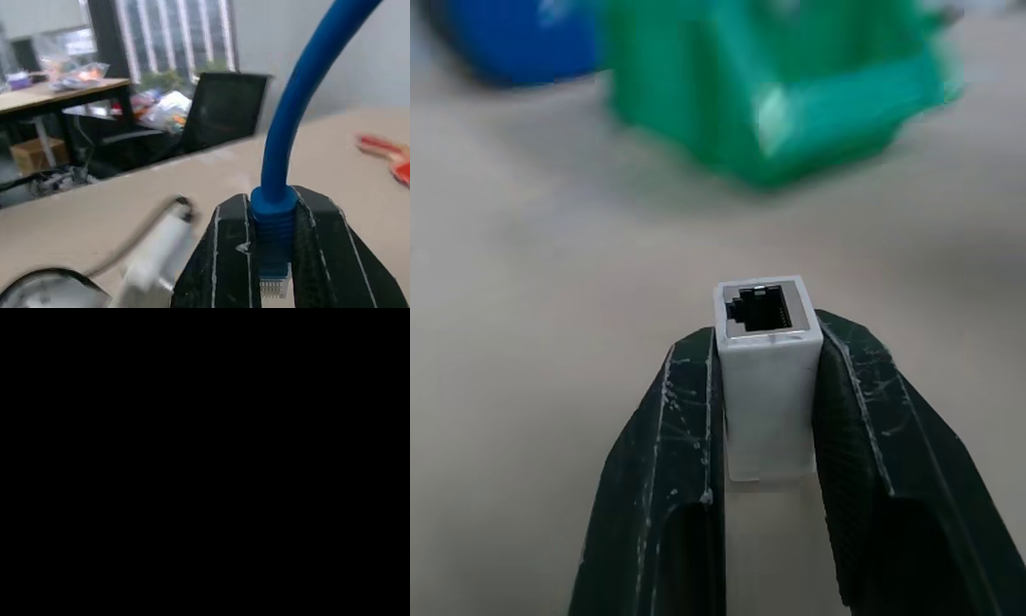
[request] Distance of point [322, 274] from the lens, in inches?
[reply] 2.5 inches
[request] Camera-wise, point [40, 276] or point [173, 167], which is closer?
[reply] Point [40, 276]
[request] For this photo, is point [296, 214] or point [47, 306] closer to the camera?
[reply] Point [296, 214]
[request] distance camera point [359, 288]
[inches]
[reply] 2.4 inches
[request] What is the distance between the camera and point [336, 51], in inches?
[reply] 2.6 inches
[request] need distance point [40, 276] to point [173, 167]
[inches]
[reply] 16.0 inches
